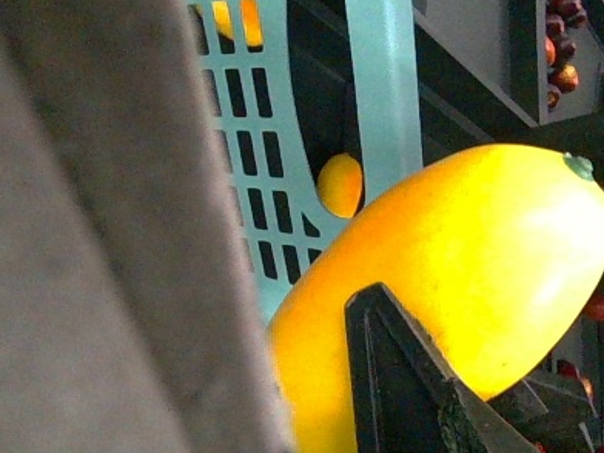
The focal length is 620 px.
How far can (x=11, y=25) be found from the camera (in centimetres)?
7.5

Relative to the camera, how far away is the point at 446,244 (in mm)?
113

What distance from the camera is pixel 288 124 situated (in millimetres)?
250

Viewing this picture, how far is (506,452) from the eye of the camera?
7.0 cm

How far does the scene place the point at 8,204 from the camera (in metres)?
0.072

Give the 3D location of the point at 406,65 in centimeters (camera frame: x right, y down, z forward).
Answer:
(3.5, -5.4, 21.0)

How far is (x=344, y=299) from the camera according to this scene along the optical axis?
120mm

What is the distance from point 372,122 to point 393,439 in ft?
0.458

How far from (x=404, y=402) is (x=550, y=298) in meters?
0.038

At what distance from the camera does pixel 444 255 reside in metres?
0.113

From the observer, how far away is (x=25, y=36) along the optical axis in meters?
0.076

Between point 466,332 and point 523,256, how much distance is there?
0.68 inches

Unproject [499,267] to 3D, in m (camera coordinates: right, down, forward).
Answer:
(0.036, 0.007, 0.111)

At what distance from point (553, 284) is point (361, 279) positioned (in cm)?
3.6

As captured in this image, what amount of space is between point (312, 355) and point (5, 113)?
0.237 feet

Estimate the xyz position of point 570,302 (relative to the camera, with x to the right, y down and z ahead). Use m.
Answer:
(0.052, 0.015, 0.116)

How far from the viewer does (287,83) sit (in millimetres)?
244

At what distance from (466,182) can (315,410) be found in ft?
0.177
